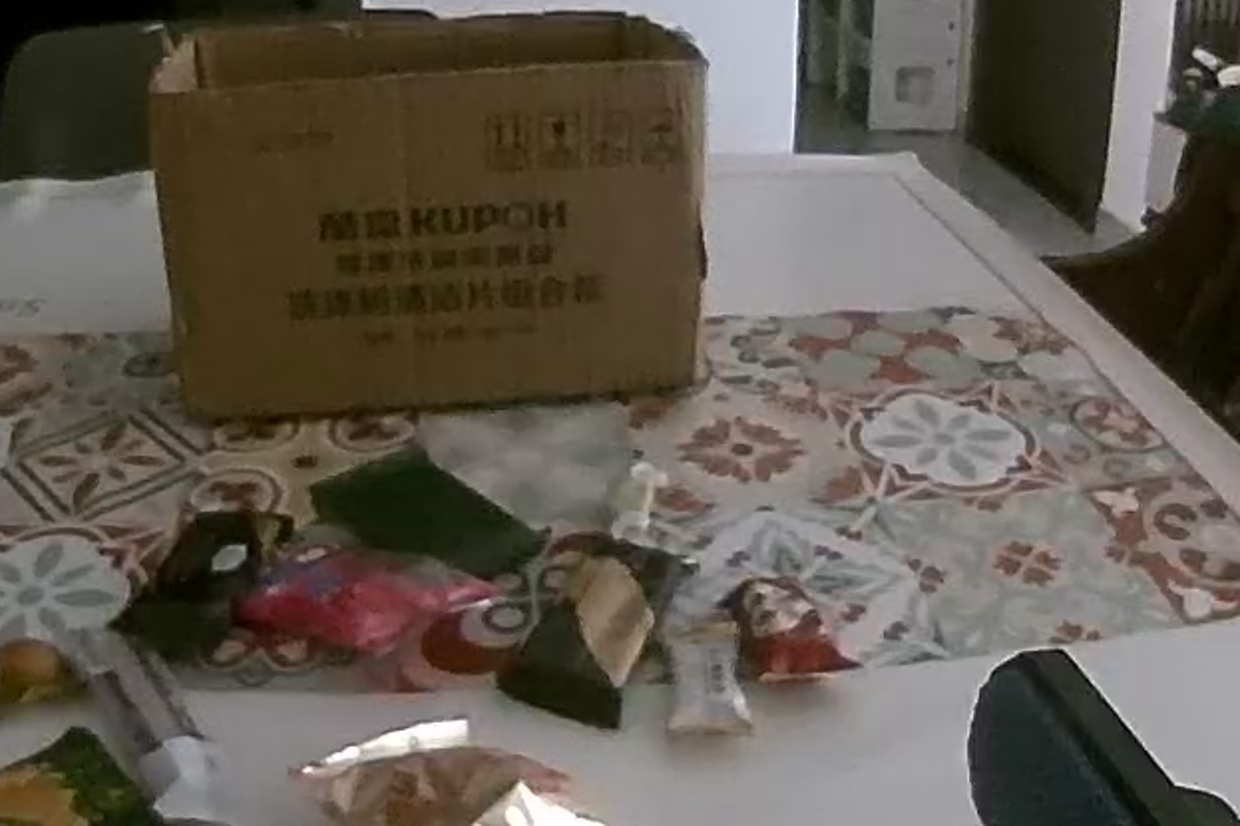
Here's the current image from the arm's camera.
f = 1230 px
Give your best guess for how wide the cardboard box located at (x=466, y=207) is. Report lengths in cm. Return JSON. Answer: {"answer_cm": 22.8}
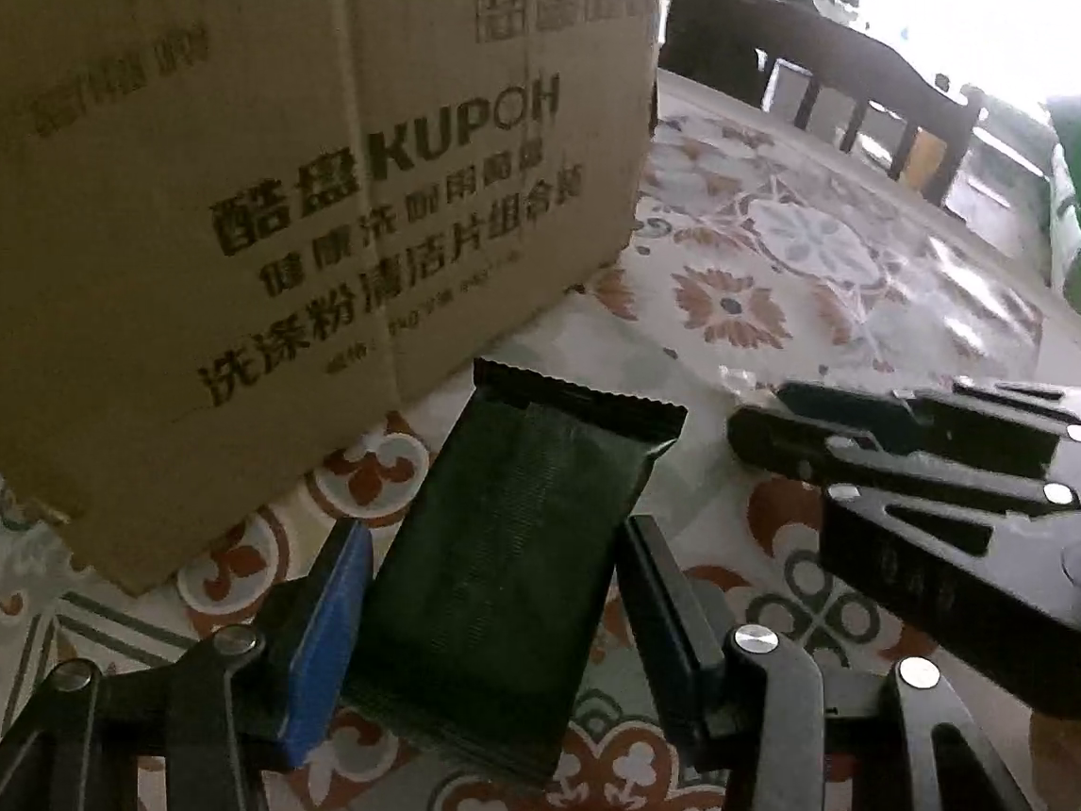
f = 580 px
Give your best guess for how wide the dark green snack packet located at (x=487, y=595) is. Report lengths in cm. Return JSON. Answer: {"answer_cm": 4.5}
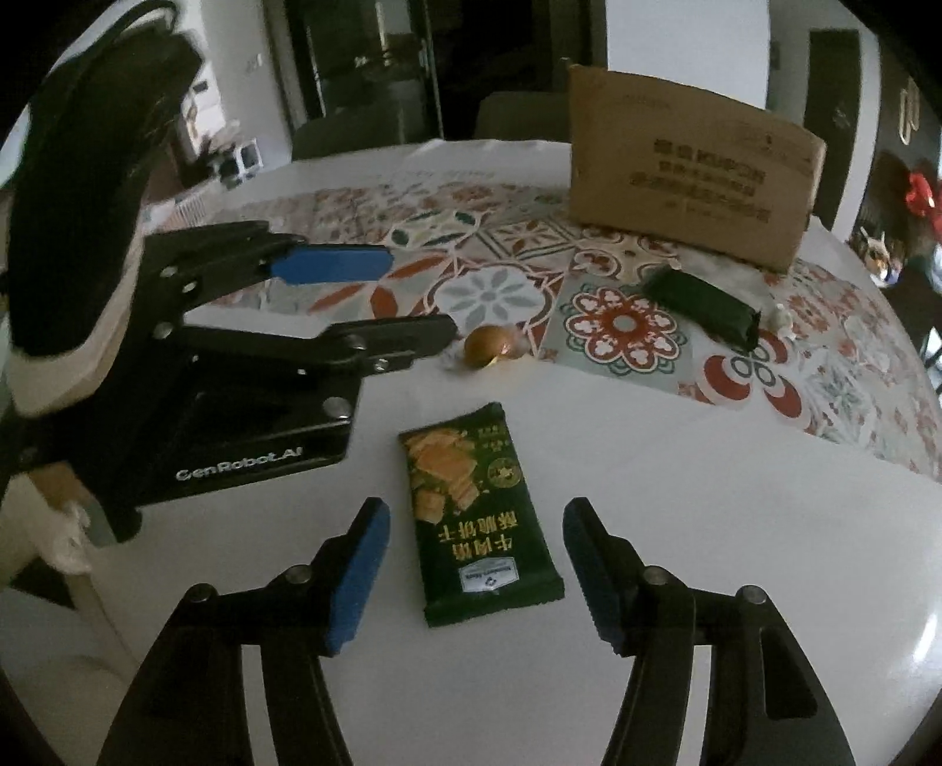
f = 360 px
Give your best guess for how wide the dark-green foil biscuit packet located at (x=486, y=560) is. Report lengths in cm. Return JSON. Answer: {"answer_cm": 4.5}
